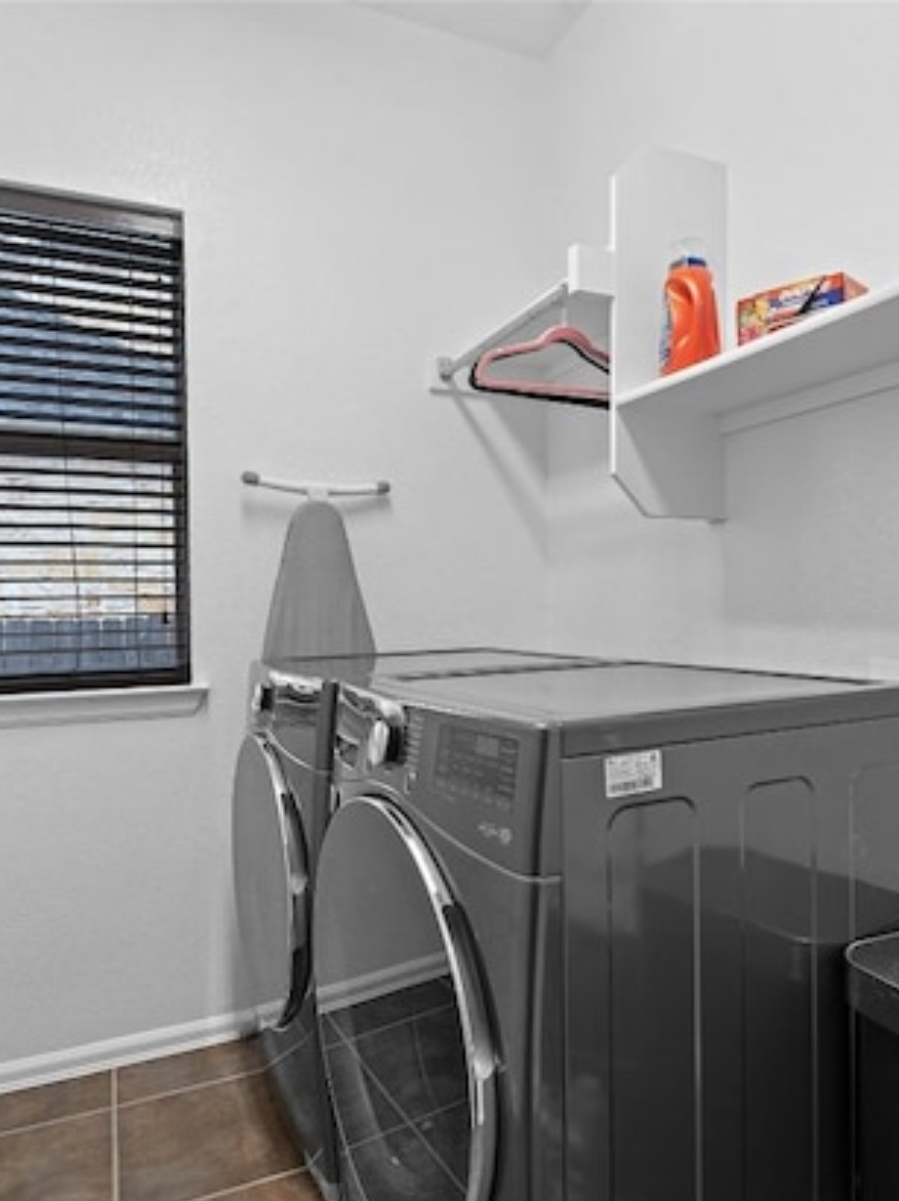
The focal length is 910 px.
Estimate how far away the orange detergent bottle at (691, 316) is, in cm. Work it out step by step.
Opposite edges: (691, 239), (691, 367)
Physical size ≈ 22.0 cm
Size in the image = 367 - 239 = 128 px
Distance from the camera = focal length × physical size / size in the image = 910 × 22.0 / 128 = 156.4 cm
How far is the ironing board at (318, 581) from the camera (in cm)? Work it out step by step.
Opposite edges: (316, 498), (316, 657)
Physical size ≈ 38.3 cm
Size in the image = 657 - 498 = 159 px
Distance from the camera = focal length × physical size / size in the image = 910 × 38.3 / 159 = 219.2 cm
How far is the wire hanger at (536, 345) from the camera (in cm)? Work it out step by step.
Opposite edges: (466, 374), (609, 394)
Physical size ≈ 32.6 cm
Size in the image = √((609 - 466)² + (394 - 374)²) = 144 px
Distance from the camera = focal length × physical size / size in the image = 910 × 32.6 / 144 = 206.0 cm
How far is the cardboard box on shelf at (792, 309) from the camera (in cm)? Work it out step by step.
Opposite edges: (735, 333), (865, 285)
Physical size ≈ 20.6 cm
Size in the image = √((865 - 735)² + (333 - 285)²) = 139 px
Distance from the camera = focal length × physical size / size in the image = 910 × 20.6 / 139 = 134.9 cm
